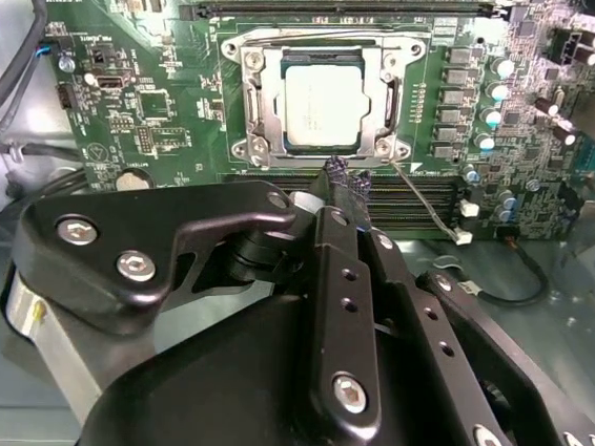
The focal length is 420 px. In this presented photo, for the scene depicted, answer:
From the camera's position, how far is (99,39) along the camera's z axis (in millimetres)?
211

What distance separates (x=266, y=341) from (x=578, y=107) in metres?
0.229

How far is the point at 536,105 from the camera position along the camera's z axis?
0.720ft

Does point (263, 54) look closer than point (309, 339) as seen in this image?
No

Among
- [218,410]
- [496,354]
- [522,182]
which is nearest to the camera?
[218,410]

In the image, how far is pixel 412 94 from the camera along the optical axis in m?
0.221

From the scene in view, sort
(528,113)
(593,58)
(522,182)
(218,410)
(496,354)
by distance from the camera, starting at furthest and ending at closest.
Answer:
(522,182) > (528,113) > (593,58) > (496,354) > (218,410)

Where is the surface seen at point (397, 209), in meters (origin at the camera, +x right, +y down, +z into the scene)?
(0.062, -0.009, 0.259)

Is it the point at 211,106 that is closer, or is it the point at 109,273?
the point at 109,273

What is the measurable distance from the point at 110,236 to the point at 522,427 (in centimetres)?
8.9

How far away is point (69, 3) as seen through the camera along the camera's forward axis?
7.98 inches

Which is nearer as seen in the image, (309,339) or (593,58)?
(309,339)

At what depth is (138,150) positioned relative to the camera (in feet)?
0.804

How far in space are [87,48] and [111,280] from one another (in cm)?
19.4

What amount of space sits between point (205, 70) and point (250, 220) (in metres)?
0.146

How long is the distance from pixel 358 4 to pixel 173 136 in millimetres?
122

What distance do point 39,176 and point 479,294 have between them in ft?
0.936

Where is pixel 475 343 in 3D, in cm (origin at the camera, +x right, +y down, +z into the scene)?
(4.3, 2.9, 10.0)

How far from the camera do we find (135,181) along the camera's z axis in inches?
9.82

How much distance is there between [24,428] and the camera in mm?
165

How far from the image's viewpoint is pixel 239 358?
6.9 cm

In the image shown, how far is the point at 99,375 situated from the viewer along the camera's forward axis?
65 mm

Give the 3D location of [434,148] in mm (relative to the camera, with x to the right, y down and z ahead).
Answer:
(77, -42, 233)
